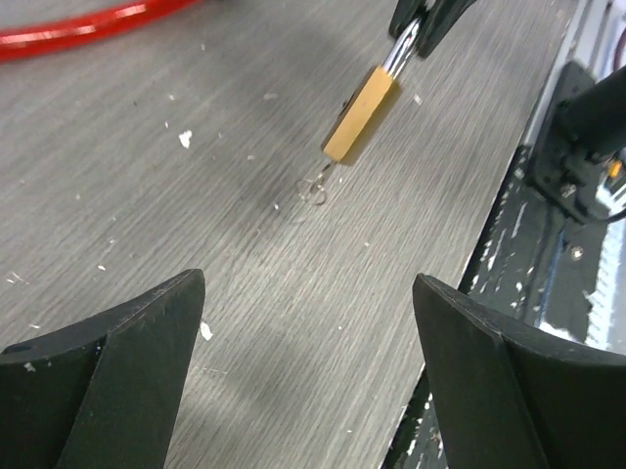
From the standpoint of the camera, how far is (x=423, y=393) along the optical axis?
0.734ft

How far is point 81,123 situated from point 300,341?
16.0 centimetres

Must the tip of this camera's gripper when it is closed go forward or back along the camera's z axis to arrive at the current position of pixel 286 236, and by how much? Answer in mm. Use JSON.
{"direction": "forward", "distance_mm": 70}

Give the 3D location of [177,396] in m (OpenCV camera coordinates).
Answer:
(-0.043, 0.051, 0.122)

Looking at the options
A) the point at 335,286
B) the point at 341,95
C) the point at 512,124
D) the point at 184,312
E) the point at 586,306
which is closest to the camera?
the point at 184,312

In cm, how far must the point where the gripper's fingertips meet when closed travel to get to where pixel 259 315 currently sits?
6.1

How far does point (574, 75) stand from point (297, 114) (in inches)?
13.13

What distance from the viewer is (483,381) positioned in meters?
0.088

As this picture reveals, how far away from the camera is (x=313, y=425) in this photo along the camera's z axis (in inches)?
7.55

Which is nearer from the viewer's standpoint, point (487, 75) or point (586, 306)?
point (586, 306)

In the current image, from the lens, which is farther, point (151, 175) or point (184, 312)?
point (151, 175)

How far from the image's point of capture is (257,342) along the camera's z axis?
7.65 inches

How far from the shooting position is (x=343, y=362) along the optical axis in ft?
0.685

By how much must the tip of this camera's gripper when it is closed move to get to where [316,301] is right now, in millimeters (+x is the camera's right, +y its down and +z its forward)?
(4, 19, 64)

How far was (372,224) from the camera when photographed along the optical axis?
0.246m

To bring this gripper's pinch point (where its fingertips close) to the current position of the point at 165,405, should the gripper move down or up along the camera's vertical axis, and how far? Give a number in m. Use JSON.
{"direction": "down", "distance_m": 0.033}

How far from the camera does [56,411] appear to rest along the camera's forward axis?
6.4 cm

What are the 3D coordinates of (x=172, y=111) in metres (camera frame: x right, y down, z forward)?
(-0.080, -0.071, 0.216)

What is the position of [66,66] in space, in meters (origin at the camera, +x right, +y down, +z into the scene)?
(-0.131, -0.090, 0.200)

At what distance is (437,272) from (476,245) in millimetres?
46

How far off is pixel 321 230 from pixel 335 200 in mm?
23

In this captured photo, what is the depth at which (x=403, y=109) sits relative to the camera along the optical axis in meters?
0.291

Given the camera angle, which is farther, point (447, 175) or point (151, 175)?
point (447, 175)

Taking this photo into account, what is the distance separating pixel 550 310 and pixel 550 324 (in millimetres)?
12

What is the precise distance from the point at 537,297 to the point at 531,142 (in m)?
0.149

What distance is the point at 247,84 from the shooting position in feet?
0.795

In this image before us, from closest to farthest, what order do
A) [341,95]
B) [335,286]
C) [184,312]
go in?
[184,312]
[335,286]
[341,95]
